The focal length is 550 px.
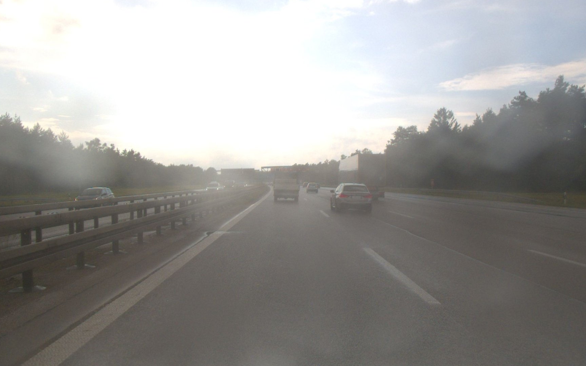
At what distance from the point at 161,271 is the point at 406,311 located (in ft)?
14.9

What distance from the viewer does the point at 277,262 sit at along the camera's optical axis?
10.4 metres

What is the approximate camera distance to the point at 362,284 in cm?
825

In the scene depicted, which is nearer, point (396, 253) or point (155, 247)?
point (396, 253)

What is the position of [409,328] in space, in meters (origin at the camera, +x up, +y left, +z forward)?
(-1.43, -1.20, 5.62)

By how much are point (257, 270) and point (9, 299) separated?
12.8 ft

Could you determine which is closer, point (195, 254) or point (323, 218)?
point (195, 254)

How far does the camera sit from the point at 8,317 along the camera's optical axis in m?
6.30

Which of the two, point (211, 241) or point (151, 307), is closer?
point (151, 307)

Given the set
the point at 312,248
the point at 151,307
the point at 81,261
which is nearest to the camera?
the point at 151,307

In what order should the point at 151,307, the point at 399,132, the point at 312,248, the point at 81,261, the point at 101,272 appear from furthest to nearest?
the point at 399,132
the point at 312,248
the point at 81,261
the point at 101,272
the point at 151,307

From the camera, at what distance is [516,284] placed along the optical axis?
327 inches

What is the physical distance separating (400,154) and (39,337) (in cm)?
4437

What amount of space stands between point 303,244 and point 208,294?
6.35m

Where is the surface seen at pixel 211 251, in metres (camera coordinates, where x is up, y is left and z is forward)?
(-1.43, 1.76, 11.90)

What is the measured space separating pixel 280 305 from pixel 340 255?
194 inches

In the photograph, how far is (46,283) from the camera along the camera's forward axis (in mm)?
8208

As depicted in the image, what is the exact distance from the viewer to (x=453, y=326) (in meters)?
5.87

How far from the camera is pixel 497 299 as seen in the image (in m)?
7.29

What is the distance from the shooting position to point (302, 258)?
11.0 metres

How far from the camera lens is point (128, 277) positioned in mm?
8960

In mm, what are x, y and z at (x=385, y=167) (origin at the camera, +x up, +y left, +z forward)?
(1307, -8141, 48215)

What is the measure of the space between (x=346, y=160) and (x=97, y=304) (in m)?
42.4
